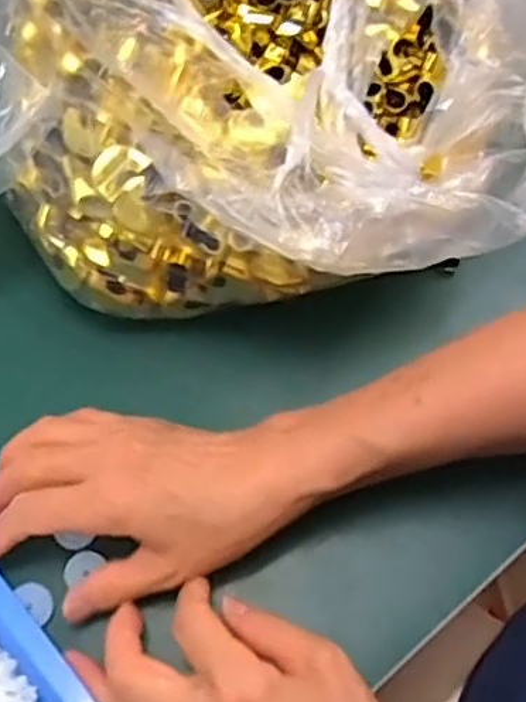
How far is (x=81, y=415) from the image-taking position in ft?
1.349

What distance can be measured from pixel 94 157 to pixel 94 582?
0.662 ft

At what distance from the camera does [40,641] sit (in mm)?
375

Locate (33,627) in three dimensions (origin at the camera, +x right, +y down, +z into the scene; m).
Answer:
(-0.106, 0.128, 0.377)

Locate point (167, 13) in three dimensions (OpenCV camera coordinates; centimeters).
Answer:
(-4.7, -16.4, 39.9)

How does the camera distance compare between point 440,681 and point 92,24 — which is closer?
point 92,24

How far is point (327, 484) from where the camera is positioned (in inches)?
14.68

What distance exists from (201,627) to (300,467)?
8.2cm

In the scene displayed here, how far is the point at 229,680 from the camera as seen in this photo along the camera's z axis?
1.053 ft

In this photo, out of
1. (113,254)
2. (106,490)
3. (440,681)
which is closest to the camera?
(106,490)

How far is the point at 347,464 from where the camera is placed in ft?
1.227

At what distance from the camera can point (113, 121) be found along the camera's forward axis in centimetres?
38.1

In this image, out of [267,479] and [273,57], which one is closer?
[267,479]

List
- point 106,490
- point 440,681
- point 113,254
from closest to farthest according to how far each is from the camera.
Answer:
point 106,490
point 113,254
point 440,681

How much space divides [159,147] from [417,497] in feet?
0.707

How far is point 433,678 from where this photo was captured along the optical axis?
21.27 inches

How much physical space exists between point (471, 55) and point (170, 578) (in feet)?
0.984

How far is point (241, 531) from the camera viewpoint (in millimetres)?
373

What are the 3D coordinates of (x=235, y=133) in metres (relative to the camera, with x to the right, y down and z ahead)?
(-0.014, -0.109, 0.414)

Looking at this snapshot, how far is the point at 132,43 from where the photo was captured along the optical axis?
387 mm

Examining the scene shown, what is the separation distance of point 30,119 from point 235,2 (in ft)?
0.418

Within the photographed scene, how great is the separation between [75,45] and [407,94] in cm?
17.4
